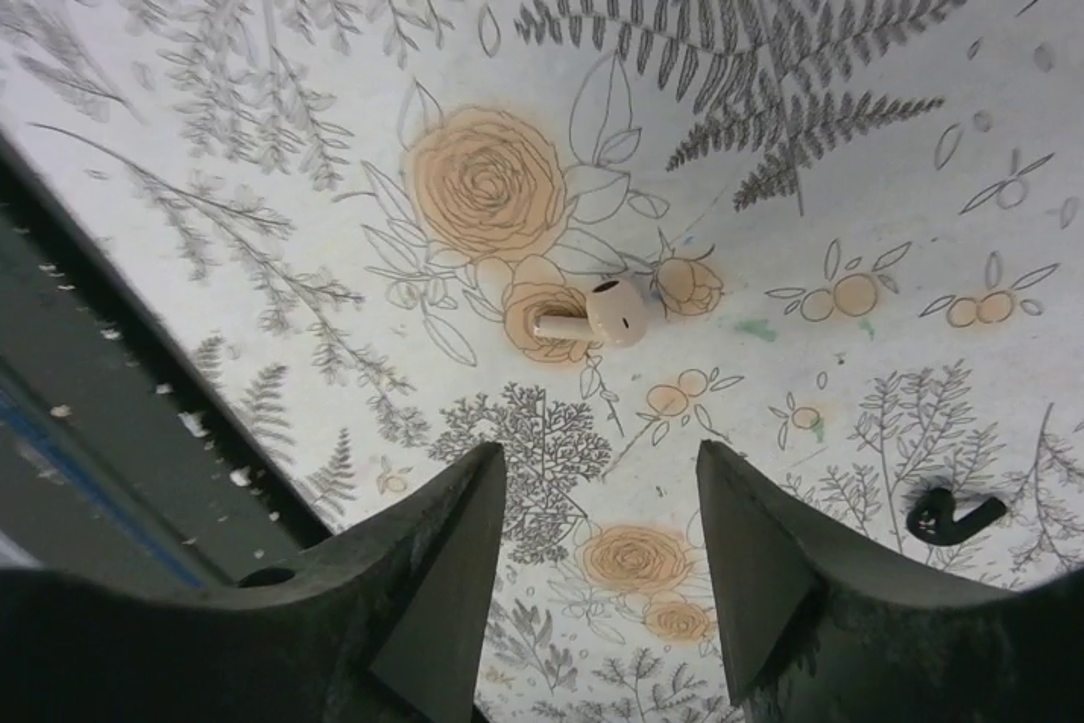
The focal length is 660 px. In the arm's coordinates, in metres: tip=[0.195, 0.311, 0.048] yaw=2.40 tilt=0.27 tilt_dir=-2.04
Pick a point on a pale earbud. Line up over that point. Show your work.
Pale earbud: at (614, 325)
Where the gripper would land: (613, 345)
Error right in the picture ≈ 0.001 m
Error up in the picture ≈ 0.011 m
Picture right, in the arm's axes = (cos(yaw), sin(yaw)) = (cos(2.40), sin(2.40)) = (-0.737, 0.675)
Picture up, in the arm's axes = (-sin(yaw), cos(yaw)) = (-0.675, -0.737)
Move = error right × picture right + error up × picture up = 0.001 × (-0.737, 0.675) + 0.011 × (-0.675, -0.737) = (-0.008, -0.007) m
Goal = tip + move = (0.195, 0.311) + (-0.008, -0.007) = (0.187, 0.304) m
Length of the move = √((-0.008)² + (-0.007)²) = 0.011 m
Lined up already (within 0.02 m)? 0.011 < 0.02, so yes
